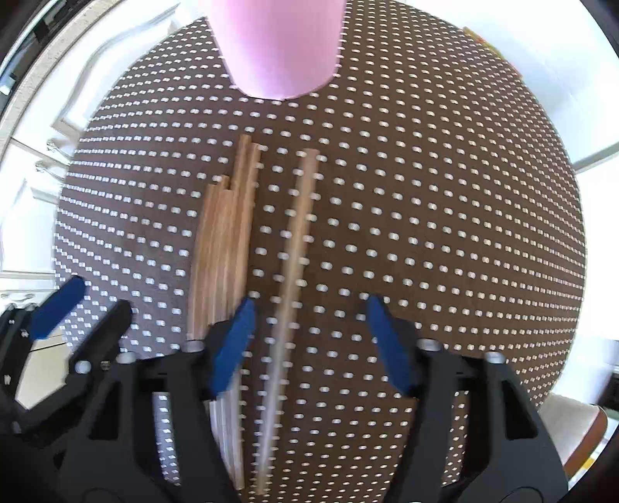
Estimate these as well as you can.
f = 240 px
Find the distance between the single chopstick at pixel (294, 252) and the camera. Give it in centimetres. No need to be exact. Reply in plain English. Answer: That's 13 centimeters.
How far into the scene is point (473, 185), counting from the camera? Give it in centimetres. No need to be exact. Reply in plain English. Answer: That's 13 centimeters.
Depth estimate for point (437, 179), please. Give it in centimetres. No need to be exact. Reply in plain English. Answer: The depth is 13 centimeters.
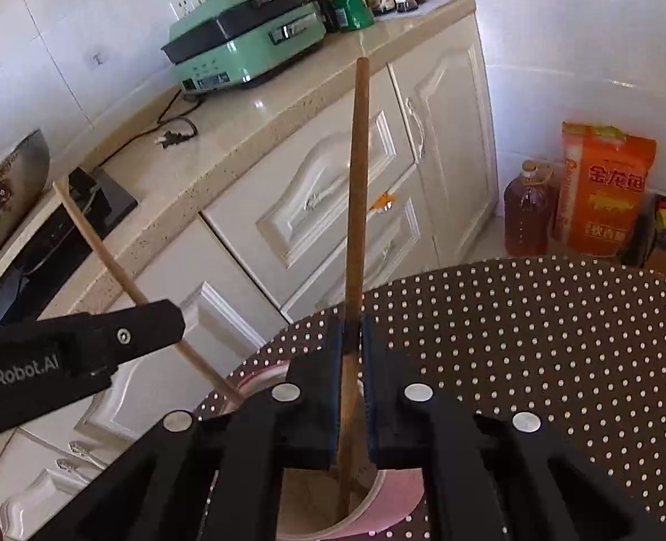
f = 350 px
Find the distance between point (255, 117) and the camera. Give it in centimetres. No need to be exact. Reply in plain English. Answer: That's 43 centimeters.
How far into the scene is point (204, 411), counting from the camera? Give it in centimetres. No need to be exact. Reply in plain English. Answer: That's 27 centimeters.
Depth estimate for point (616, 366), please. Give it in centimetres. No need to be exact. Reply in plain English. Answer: The depth is 17 centimeters.
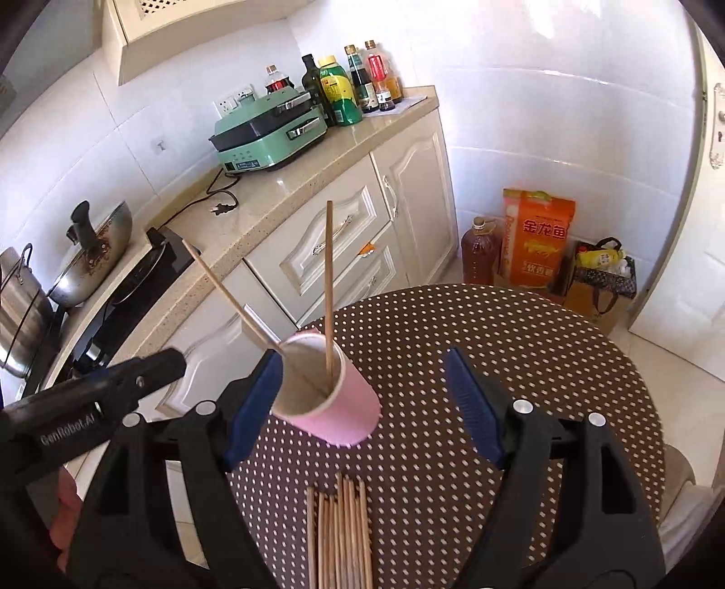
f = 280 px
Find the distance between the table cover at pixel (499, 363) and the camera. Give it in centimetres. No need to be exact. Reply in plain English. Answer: That's 26 centimeters.
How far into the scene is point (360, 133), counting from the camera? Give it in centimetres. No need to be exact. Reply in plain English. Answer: That's 65 centimeters.
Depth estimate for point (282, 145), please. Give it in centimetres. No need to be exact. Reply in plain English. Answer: The depth is 59 centimeters.
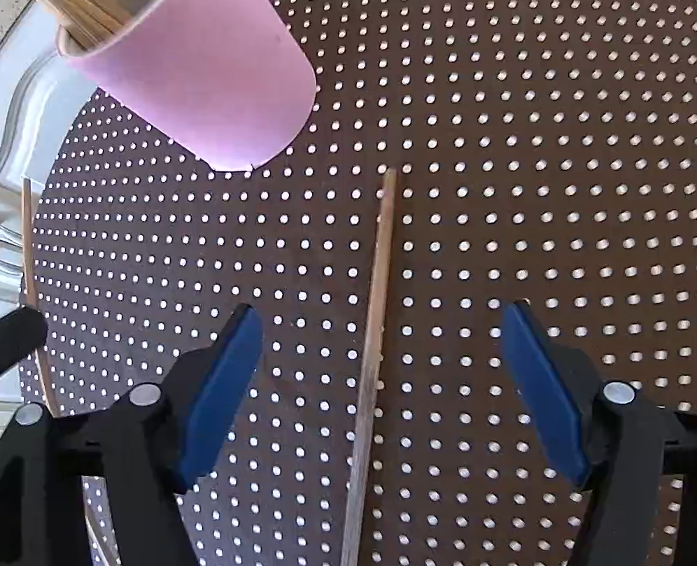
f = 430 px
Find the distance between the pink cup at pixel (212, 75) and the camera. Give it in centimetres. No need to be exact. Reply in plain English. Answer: That's 17 centimeters.
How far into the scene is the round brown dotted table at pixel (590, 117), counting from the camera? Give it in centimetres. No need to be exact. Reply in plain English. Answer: That's 18 centimeters.
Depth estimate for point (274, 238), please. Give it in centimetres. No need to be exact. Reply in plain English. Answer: The depth is 23 centimeters.
